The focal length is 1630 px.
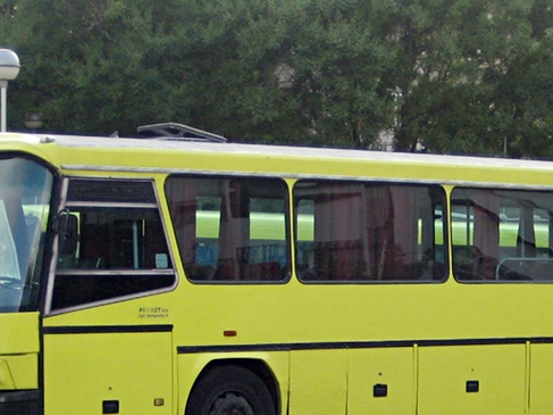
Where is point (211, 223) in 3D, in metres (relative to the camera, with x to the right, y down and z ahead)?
(-0.55, 0.14, 13.88)

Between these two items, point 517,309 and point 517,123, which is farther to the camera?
point 517,123

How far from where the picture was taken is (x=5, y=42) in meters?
44.5

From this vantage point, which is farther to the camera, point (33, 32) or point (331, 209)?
point (33, 32)

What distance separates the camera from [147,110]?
4310 centimetres

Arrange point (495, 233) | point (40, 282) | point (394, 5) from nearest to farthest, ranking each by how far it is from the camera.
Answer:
1. point (40, 282)
2. point (495, 233)
3. point (394, 5)

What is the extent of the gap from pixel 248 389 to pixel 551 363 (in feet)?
12.4

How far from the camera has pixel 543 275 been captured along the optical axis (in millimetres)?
16222

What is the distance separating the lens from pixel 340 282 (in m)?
14.6

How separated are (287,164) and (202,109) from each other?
29146 millimetres

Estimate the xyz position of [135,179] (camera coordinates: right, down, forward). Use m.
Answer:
(-1.16, -0.23, 13.44)

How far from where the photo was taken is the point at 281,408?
555 inches

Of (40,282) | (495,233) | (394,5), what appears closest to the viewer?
(40,282)

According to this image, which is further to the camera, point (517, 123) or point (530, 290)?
point (517, 123)

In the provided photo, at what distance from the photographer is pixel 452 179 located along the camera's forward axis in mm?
15610

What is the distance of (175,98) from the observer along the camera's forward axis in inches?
1675

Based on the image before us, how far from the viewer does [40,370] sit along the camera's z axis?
41.5ft

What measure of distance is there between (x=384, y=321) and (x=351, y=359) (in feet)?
1.72

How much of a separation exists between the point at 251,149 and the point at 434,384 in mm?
2873

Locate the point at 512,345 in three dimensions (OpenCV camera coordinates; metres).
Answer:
(2.32, 1.35, 15.89)

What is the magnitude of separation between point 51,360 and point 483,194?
16.7 feet

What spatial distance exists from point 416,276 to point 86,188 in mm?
3590

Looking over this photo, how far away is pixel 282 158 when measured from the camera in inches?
568
